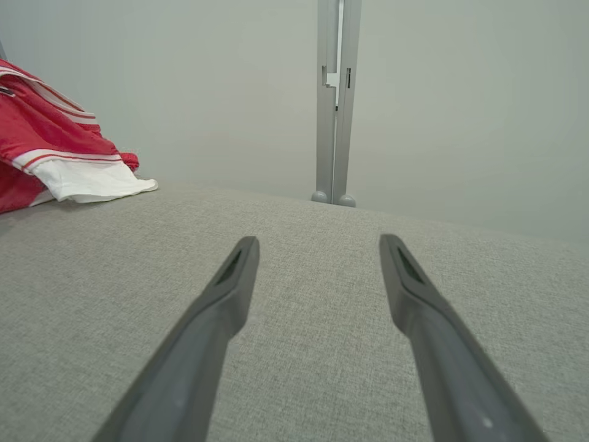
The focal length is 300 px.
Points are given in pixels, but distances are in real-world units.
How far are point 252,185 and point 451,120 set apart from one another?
0.47 m

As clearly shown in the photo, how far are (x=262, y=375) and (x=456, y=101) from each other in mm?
551

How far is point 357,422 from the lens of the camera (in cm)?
15.1

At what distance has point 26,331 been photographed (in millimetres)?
207

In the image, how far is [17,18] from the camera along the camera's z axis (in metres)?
0.80

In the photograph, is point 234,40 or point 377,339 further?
point 234,40

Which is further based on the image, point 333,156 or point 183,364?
point 333,156

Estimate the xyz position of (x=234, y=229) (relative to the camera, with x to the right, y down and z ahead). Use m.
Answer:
(-0.061, 0.009, 0.313)

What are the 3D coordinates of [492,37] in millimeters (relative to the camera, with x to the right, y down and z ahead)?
(317, -295, 457)

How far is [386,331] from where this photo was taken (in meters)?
0.20

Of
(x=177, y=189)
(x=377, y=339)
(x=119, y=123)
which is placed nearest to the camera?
(x=377, y=339)

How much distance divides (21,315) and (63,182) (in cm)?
19.2

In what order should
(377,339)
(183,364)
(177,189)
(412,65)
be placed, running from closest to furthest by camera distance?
1. (183,364)
2. (377,339)
3. (177,189)
4. (412,65)

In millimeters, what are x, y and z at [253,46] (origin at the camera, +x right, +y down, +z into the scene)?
(-82, -355, 612)

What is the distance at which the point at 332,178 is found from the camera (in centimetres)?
68.3

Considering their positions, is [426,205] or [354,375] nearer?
[354,375]

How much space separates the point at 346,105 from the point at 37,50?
0.89m

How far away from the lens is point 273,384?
170mm

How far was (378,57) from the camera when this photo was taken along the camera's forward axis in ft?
1.75

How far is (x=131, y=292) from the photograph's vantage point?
236 mm

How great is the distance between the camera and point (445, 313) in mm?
71

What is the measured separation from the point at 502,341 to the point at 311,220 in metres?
0.20

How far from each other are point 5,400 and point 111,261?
121mm
